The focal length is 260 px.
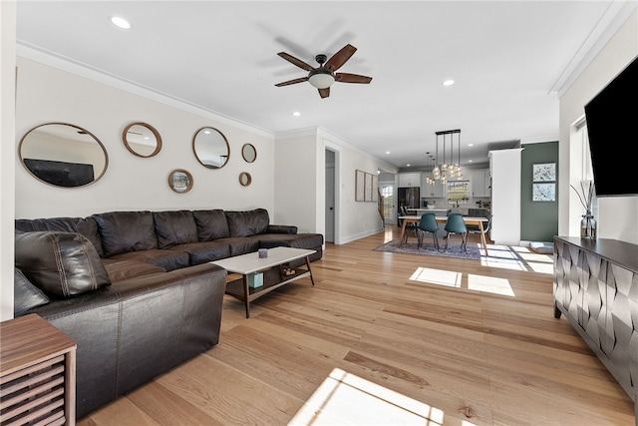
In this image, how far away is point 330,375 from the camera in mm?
1510

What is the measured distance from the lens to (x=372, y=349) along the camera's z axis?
1783 millimetres

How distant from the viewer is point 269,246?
3.85 metres

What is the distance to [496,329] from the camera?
2.05m

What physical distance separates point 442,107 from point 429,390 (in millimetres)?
3997

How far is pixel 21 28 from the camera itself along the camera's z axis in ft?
7.39

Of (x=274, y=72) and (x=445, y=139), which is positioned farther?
(x=445, y=139)

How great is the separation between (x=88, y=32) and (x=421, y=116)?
4455 millimetres

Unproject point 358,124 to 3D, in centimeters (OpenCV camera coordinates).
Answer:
(76, -172, 498)

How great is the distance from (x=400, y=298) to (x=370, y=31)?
101 inches

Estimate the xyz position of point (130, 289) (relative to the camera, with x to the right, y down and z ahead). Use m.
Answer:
(-0.95, 0.39, 1.30)

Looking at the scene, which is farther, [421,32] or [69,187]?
[69,187]

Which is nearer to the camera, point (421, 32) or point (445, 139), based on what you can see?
point (421, 32)

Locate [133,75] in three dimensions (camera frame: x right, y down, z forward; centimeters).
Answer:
(-224, -166, 310)

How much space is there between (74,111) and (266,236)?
2.76 metres

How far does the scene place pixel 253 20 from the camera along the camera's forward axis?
7.06 ft

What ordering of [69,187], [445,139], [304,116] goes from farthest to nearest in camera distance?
[445,139]
[304,116]
[69,187]

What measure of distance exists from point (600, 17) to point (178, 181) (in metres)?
4.88

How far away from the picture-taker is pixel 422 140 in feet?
20.3

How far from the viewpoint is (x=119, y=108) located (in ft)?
10.5

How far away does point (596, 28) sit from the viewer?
2.19 m

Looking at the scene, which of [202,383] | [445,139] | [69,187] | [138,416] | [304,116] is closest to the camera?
[138,416]

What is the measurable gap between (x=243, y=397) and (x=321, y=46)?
9.37 ft
